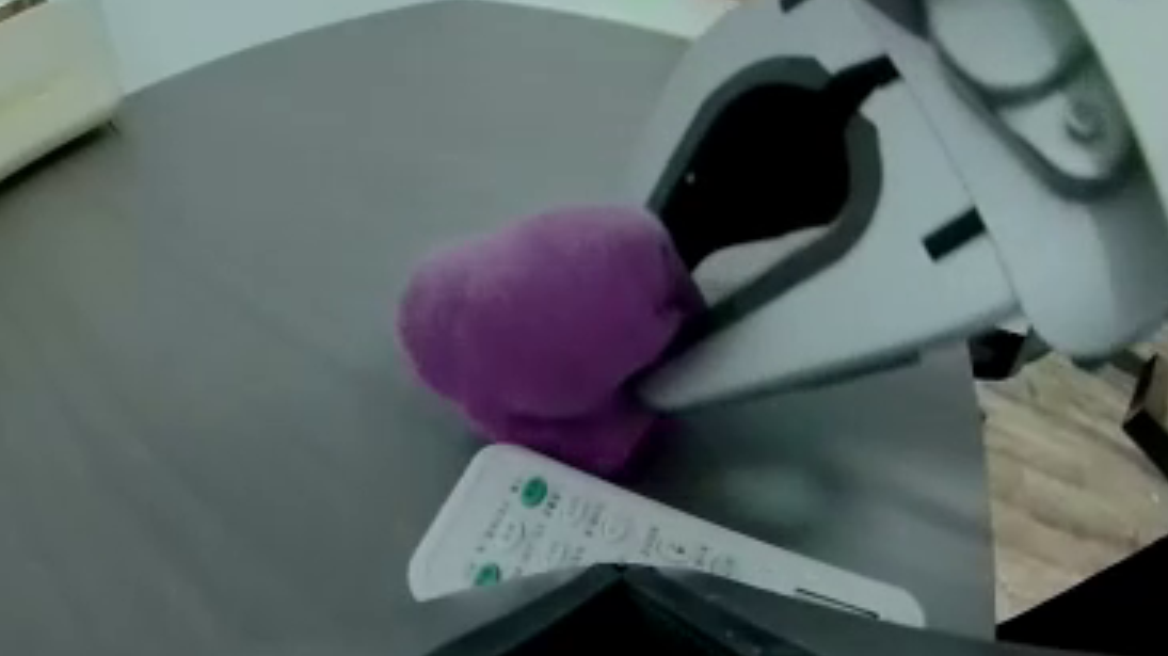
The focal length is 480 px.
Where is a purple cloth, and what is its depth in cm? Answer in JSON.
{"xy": [529, 321], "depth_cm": 11.5}
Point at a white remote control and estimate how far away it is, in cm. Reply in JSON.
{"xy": [516, 516], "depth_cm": 11.2}
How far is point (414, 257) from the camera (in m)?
0.218
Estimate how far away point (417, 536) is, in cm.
12.9
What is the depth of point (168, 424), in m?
0.138
